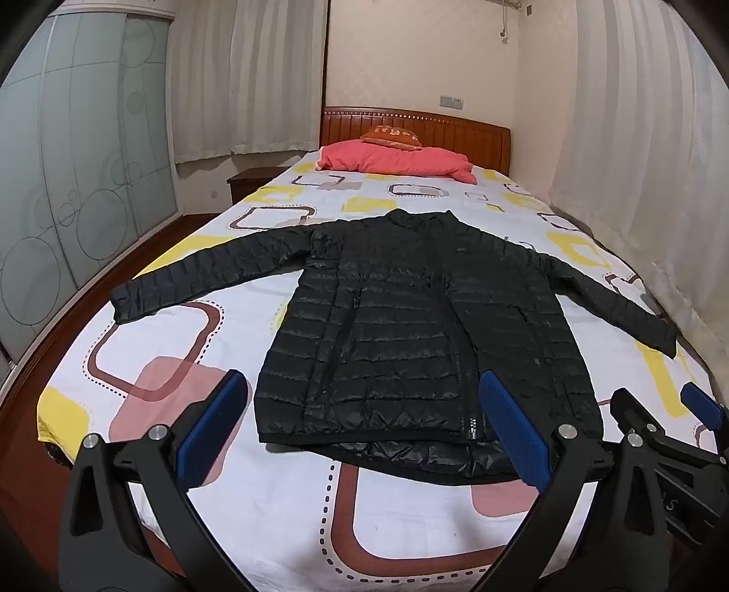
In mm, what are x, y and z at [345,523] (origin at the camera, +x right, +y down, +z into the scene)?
(-17, 207, 192)

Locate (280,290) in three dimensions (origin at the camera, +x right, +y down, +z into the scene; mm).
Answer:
(-147, -8, 478)

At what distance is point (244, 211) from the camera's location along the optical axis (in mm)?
831

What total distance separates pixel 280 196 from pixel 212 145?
4.582 ft

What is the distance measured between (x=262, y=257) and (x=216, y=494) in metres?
0.44

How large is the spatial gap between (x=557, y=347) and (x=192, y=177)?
8.570ft

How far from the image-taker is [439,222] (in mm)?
733

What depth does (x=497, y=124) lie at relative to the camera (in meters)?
1.56

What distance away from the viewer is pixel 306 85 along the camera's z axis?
1.46 meters

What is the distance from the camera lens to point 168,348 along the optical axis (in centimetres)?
34.5

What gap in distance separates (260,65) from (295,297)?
1.91 metres

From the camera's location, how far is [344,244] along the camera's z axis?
585mm

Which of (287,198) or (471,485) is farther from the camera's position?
(287,198)

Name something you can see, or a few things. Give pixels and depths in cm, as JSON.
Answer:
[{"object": "black quilted puffer jacket", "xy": [409, 328], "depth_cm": 38.5}, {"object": "orange cushion", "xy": [392, 135], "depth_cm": 139.5}, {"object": "wooden headboard", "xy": [456, 132], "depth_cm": 160.8}, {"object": "red pillow", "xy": [396, 159], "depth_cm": 136.4}, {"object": "bed", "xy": [228, 515], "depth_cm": 18.1}]

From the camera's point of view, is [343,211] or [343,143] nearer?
[343,211]

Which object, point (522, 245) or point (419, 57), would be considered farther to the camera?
point (419, 57)

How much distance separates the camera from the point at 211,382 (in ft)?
1.02

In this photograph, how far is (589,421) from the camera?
0.26 metres
